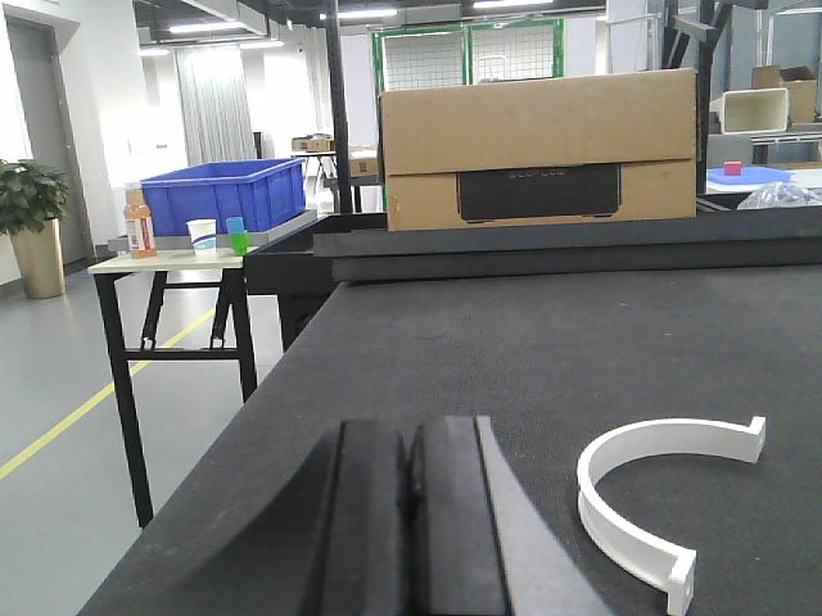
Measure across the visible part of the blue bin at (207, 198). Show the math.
Physical span ≈ 47.1 cm
Opposite edges: (147, 202), (303, 192)
Span in pixels = √((303 - 147)² + (202 - 192)²) = 156 px
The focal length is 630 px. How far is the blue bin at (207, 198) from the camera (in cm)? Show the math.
Depth = focal length · physical span / span in pixels = 630 · 47.1 / 156 = 190.2 cm
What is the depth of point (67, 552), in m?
1.920
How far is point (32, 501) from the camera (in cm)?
228.5
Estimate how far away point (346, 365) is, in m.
0.698
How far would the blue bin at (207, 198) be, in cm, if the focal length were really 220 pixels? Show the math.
Depth = focal length · physical span / span in pixels = 220 · 47.1 / 156 = 66.4 cm
